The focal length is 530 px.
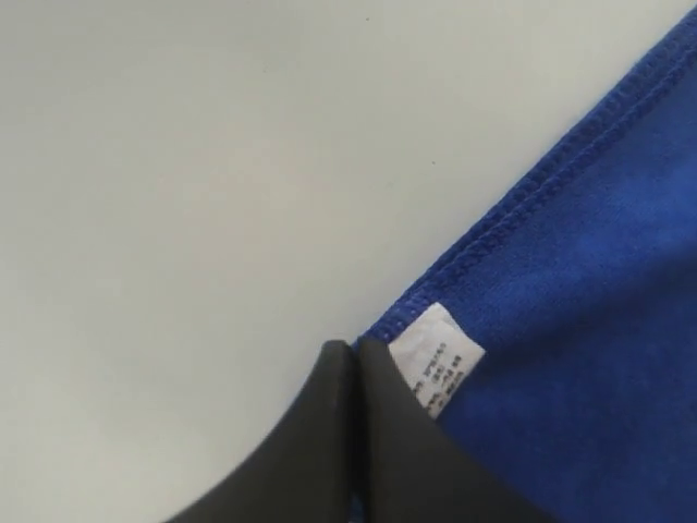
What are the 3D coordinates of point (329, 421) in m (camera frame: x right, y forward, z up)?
(-0.003, 0.083, -0.028)

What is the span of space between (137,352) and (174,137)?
69 millimetres

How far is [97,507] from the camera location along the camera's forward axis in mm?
158

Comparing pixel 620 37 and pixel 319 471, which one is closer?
pixel 319 471

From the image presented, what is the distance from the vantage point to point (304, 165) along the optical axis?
0.178 metres

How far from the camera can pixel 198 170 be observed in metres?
0.174

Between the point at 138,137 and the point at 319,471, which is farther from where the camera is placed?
the point at 138,137

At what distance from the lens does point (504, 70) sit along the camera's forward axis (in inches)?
7.04

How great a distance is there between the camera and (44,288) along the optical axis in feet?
0.535

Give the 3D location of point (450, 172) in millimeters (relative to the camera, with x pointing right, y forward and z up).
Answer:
(34, 173, 21)

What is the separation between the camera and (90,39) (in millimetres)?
173

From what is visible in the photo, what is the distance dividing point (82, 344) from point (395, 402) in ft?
0.378

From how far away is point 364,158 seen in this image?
173 millimetres

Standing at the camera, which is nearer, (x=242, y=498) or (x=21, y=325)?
(x=242, y=498)

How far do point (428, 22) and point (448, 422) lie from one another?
12.6 centimetres

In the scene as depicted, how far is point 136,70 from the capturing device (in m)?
0.175

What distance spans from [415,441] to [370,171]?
10.9cm
